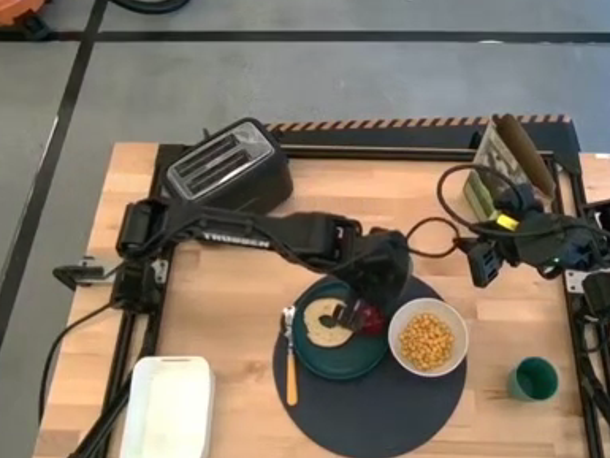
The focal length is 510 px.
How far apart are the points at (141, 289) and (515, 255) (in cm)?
64.1
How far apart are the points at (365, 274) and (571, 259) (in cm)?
31.4
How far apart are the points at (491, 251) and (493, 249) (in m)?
0.004
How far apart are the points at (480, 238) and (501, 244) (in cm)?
3.2
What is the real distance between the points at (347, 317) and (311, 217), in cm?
20.7
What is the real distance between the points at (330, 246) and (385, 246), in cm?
7.7
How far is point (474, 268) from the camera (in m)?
0.68
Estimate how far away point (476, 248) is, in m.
0.68
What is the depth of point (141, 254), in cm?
69.1
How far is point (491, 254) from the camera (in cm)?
67.9
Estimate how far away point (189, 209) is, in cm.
67.6
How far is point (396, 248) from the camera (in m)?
0.73
